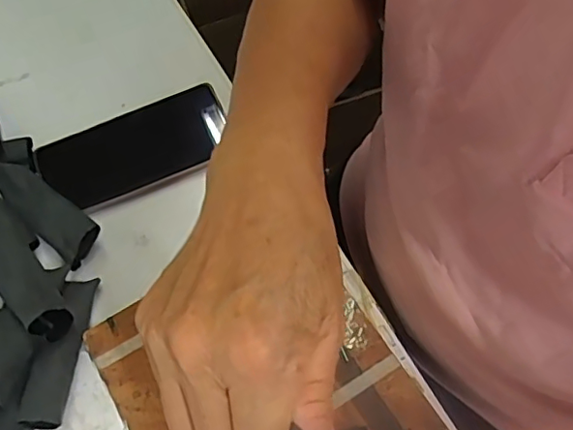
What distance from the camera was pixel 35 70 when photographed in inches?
20.07

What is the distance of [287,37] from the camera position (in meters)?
0.265

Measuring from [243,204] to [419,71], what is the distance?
142 millimetres

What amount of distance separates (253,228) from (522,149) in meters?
0.131

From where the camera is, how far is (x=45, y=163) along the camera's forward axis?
470 mm

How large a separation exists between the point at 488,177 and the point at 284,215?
131 millimetres

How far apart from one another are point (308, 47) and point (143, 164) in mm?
292

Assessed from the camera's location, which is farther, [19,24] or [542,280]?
[19,24]

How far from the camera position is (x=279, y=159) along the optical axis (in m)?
0.215

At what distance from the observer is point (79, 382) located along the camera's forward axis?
39.0cm

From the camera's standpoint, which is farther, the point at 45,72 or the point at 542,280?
the point at 45,72

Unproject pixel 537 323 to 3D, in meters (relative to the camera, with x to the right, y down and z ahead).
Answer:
(0.132, 0.058, 0.295)

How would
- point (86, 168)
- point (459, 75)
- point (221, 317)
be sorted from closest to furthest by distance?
point (221, 317)
point (459, 75)
point (86, 168)

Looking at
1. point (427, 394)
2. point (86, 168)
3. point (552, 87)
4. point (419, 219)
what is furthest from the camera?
point (86, 168)

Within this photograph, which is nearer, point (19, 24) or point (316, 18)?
point (316, 18)

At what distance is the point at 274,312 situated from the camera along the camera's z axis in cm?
17.2

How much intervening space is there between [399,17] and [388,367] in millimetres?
225

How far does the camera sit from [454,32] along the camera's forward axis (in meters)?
0.263

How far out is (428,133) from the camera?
0.994ft

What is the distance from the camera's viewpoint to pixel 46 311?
0.350 metres

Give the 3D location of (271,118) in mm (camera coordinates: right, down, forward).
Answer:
(-6, -40, 229)

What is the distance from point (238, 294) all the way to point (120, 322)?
0.250m

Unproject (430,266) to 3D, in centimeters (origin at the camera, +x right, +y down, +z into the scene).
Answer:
(9.2, 3.3, 35.8)
